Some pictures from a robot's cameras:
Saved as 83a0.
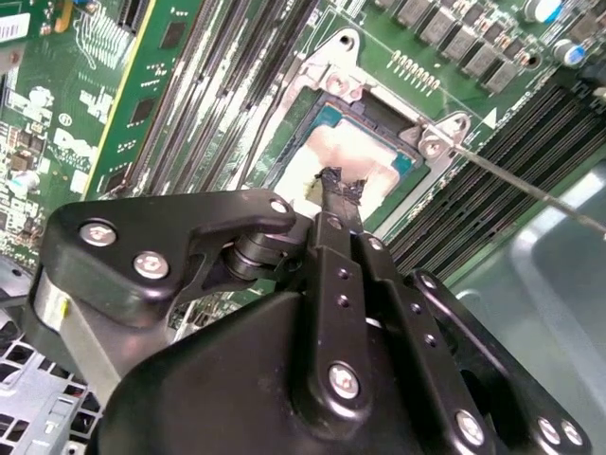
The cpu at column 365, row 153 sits 6.0 in from the camera.
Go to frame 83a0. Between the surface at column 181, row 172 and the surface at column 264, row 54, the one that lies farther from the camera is the surface at column 181, row 172.
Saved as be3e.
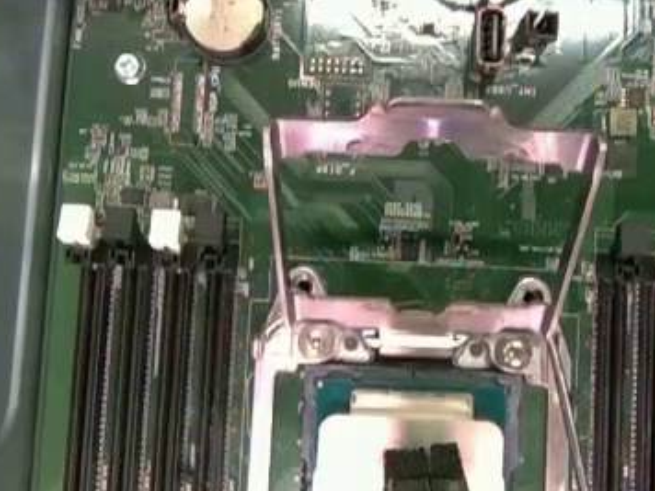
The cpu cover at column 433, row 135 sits 6.9 in from the camera.
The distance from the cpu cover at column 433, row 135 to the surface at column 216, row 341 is 2.8 in.
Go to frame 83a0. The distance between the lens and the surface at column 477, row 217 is 6.8 in.
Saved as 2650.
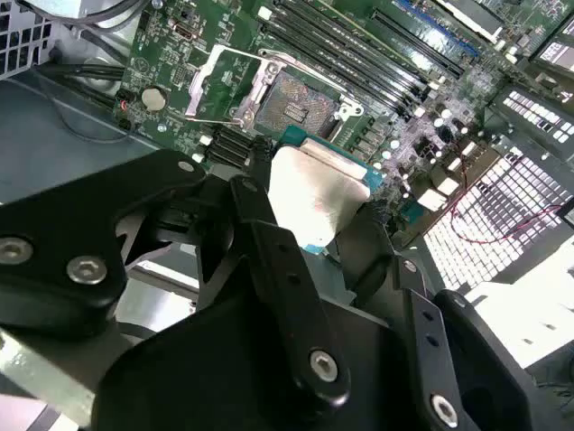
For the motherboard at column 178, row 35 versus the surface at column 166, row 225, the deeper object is the motherboard at column 178, row 35.
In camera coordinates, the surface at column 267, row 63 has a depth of 11.3 in.
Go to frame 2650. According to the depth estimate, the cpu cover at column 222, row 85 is 12.0 in from the camera.
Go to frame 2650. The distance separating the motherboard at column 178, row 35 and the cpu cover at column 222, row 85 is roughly 2.0 in.
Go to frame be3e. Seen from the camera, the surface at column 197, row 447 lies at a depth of 7.1 in.
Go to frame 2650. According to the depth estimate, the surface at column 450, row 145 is 13.0 in from the camera.
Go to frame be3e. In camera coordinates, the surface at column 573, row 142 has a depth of 6.8 in.
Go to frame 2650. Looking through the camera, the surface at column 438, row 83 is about 11.1 in away.
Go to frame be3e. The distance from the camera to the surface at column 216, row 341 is 7.1 in.
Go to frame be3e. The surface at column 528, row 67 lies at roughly 7.0 in from the camera.
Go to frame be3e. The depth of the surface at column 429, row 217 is 7.0 in.
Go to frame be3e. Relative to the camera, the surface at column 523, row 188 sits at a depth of 7.0 in.
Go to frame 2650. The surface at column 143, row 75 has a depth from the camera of 11.8 in.
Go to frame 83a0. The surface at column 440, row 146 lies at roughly 5.9 in from the camera.
